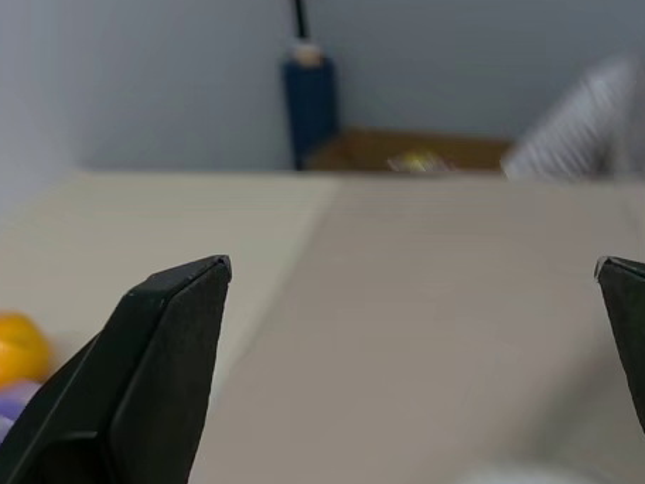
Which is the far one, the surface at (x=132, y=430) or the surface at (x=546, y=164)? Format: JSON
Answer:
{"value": "surface at (x=546, y=164)"}
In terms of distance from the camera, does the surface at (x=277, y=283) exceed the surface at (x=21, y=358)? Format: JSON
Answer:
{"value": true}
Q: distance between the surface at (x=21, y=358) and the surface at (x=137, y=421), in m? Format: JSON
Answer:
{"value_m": 0.374}
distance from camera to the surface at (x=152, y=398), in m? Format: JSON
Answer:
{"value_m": 0.069}
